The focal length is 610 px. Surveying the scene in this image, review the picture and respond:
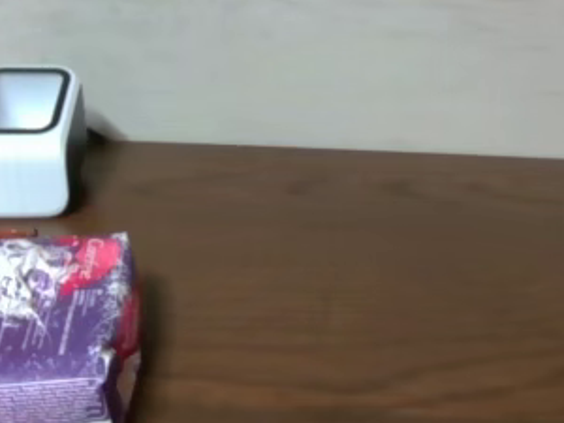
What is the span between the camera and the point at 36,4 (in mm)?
564

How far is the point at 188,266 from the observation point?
1.409 ft

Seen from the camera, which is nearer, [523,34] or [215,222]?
[215,222]

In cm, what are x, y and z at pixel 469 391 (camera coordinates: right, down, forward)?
(10.2, 9.9, 32.8)

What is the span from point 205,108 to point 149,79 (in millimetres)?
59

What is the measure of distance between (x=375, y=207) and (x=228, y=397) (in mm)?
240

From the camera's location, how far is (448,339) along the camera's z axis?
0.365 metres

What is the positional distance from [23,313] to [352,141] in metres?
0.399

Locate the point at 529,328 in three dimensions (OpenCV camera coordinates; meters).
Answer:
(0.155, 0.073, 0.376)

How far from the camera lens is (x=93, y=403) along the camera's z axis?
26.1cm

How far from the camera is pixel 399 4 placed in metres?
0.553

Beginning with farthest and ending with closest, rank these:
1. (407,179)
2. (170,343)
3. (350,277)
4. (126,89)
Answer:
(126,89), (407,179), (350,277), (170,343)

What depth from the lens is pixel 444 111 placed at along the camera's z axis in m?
0.598

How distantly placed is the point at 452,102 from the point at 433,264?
21.9cm

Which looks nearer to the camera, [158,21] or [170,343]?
[170,343]

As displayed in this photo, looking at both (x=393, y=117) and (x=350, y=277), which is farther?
(x=393, y=117)

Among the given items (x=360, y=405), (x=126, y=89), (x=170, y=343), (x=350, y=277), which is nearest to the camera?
(x=360, y=405)

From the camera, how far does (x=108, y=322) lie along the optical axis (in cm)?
28.5

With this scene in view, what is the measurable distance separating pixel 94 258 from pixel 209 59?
305mm

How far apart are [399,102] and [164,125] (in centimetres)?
23.2

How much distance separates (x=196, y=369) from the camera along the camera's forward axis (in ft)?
1.110

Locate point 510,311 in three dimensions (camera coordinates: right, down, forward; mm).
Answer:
(149, 65, 392)

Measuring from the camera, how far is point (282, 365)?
0.343m
